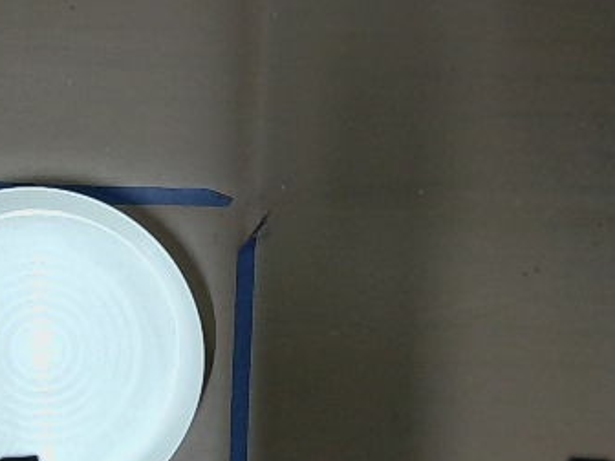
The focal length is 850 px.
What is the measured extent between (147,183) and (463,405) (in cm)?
21.1

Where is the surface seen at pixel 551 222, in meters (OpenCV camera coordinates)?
(0.130, -0.005, 0.471)

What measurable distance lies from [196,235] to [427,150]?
0.132 metres

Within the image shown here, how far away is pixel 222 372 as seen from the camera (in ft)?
1.530

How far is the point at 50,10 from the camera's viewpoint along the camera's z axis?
43.6cm

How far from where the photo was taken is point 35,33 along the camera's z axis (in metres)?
0.437

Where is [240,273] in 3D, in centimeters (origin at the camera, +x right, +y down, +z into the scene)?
(-3.6, 2.3, 46.1)

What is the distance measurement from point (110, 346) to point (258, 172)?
124 millimetres

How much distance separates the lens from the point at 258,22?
446 mm

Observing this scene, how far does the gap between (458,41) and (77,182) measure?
216 mm

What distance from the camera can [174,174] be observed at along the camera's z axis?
45.2cm

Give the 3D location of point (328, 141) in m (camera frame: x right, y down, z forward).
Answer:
(0.011, -0.048, 0.456)

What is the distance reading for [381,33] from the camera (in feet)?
1.483

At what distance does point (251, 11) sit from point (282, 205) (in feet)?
0.343

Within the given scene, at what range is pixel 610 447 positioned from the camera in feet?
1.602

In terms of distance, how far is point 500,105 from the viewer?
1.514 ft

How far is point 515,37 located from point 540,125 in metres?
0.048

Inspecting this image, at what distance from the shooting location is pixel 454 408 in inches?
18.86

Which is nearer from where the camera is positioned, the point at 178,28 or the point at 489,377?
the point at 178,28
